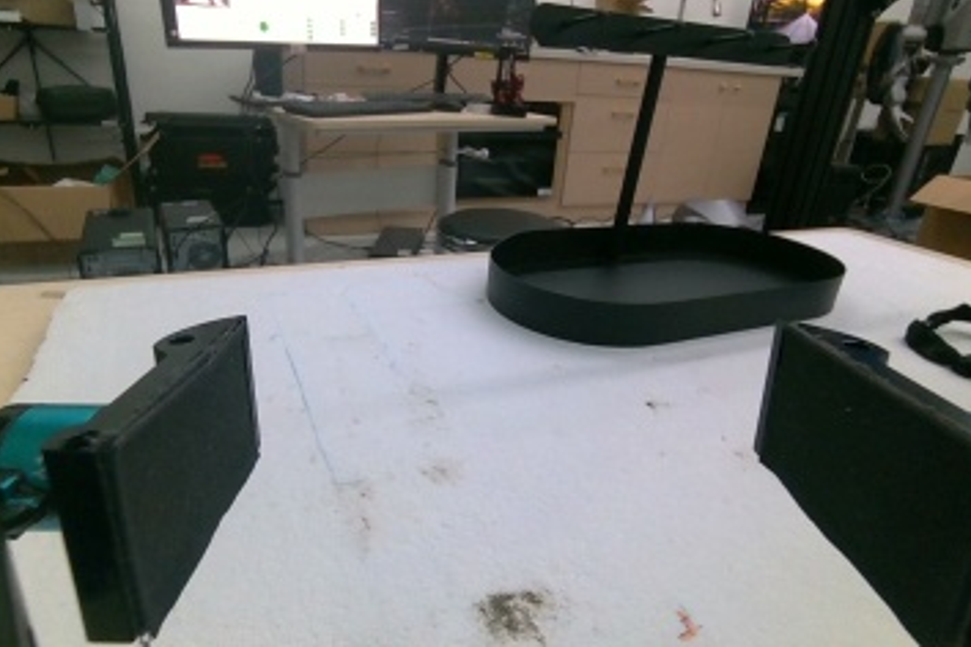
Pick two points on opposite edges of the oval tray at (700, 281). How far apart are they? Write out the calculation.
True size ≈ 25.5 cm
Edge pixels: (489, 285), (837, 285)
Size in pixels = 837 - 489 = 348 px
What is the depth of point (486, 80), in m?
2.730
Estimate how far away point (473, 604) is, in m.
0.195
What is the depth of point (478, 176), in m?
2.921
